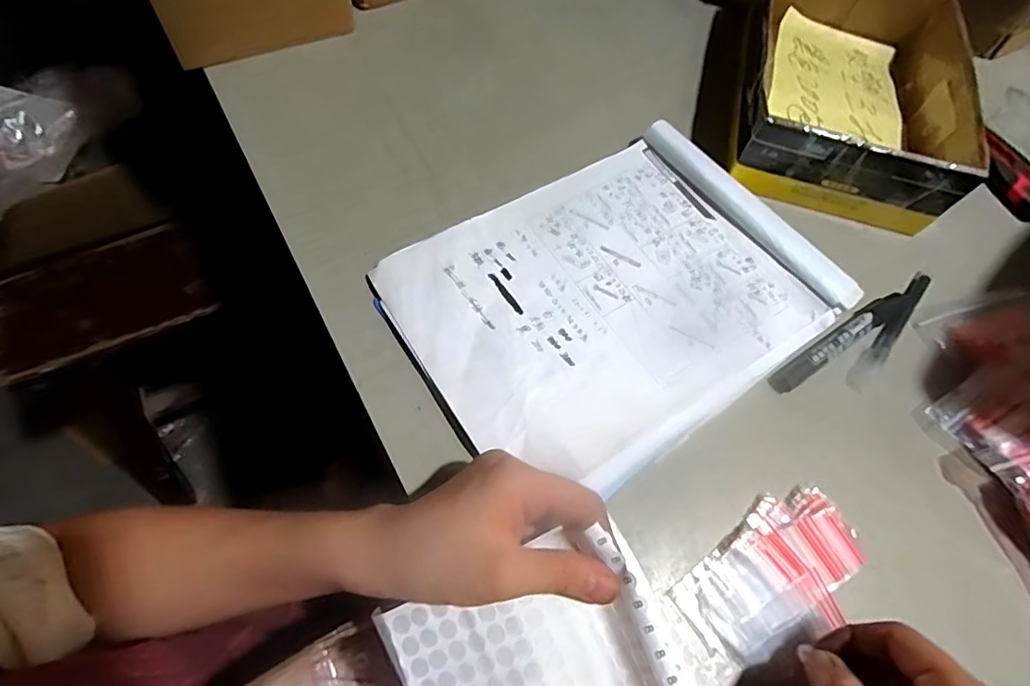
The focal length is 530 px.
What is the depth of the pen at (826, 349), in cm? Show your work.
Edges: (771, 388), (902, 299)
Real size across the line of sight ≈ 12.0 cm
Apparent size = √((902 - 771)² + (388 - 299)²) = 158 px
Depth = focal length · real size / apparent size = 530 · 12.0 / 158 = 40.3 cm
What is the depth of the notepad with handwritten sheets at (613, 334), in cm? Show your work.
Edges: (458, 435), (766, 204)
Real size across the line of sight ≈ 29.4 cm
Apparent size = √((766 - 458)² + (435 - 204)²) = 385 px
Depth = focal length · real size / apparent size = 530 · 29.4 / 385 = 40.5 cm
